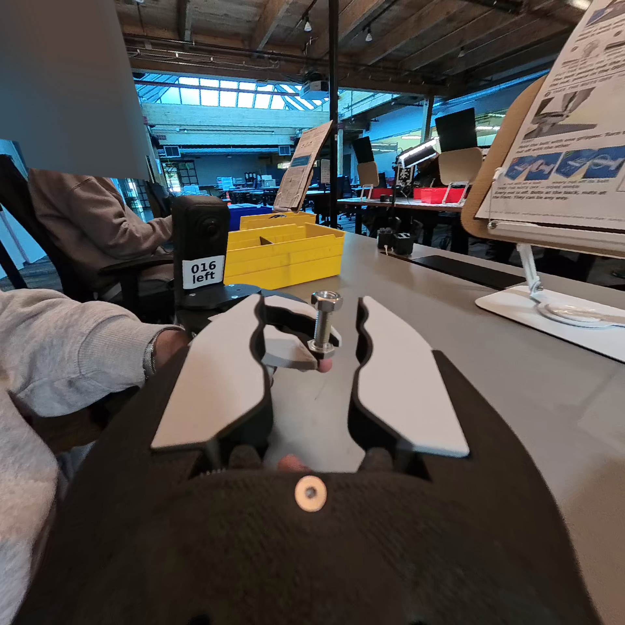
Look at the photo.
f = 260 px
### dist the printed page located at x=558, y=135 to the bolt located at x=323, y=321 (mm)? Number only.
440

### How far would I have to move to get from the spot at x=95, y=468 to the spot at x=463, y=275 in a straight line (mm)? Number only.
677

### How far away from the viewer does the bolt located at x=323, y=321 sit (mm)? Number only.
158

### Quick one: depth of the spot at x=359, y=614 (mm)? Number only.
38

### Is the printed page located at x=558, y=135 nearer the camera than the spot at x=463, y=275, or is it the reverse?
printed page located at x=558, y=135

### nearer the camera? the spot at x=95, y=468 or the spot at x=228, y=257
spot at x=95, y=468

